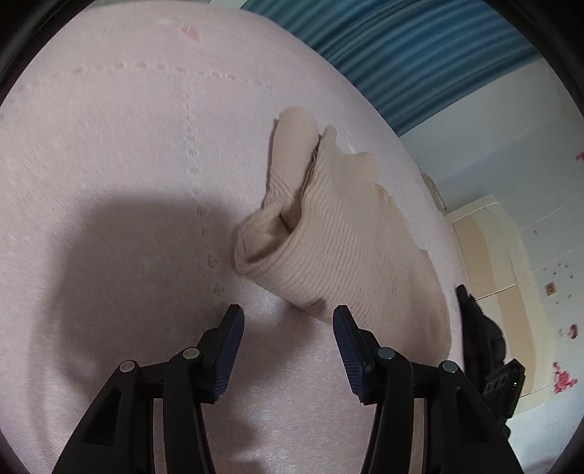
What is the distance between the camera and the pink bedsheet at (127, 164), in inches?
~4.3 inches.
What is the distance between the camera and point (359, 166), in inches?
~12.3 inches.
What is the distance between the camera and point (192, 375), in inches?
~2.4 inches.
